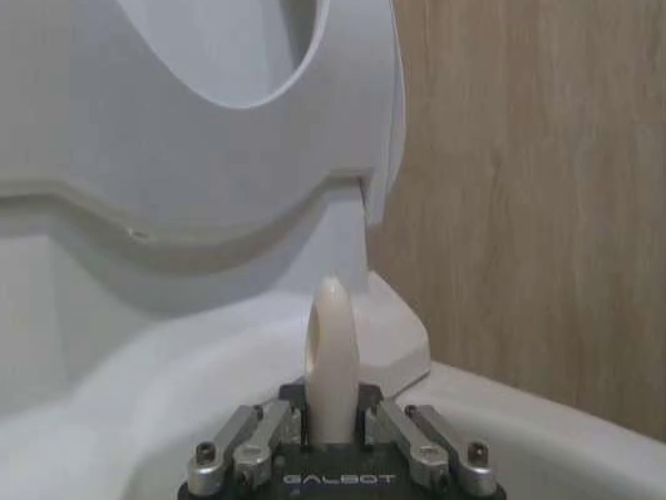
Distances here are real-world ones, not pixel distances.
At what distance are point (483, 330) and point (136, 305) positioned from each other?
0.62 meters

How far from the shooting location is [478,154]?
0.71 m

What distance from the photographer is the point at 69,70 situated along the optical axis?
0.597ft

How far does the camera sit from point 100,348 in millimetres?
206

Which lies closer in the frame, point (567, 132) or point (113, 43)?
point (113, 43)

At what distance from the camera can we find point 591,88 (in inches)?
24.03

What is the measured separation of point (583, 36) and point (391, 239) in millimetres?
385

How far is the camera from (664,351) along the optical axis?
566 millimetres

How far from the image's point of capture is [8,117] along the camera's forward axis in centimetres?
16.9

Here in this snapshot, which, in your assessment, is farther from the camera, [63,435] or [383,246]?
[383,246]

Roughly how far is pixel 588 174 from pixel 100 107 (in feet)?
2.13

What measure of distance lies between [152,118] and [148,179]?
0.03 metres

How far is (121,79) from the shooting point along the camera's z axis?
19.7cm

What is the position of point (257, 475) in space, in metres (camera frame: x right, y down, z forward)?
(-0.023, 0.050, 0.118)

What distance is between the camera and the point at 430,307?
77.1 cm

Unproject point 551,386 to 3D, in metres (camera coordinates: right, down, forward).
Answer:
(0.349, 0.165, 0.660)

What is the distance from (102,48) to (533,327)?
67.2 cm

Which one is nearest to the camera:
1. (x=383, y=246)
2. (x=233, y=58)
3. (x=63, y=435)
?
(x=63, y=435)

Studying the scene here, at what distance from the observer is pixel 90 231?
0.21 meters

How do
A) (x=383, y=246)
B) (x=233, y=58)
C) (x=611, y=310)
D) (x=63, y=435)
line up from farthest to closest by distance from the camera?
1. (x=383, y=246)
2. (x=611, y=310)
3. (x=233, y=58)
4. (x=63, y=435)

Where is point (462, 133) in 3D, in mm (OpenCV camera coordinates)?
(224, -153, 726)

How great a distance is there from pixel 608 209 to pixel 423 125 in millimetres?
311

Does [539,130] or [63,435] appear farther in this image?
[539,130]
